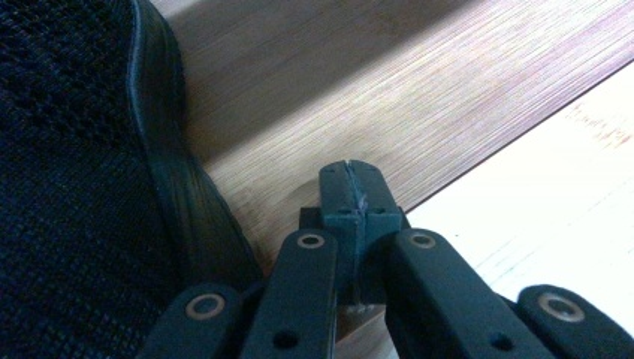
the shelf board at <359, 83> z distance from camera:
13.4 cm
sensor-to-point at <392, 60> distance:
13.5 cm
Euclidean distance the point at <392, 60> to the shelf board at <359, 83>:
1.7 cm
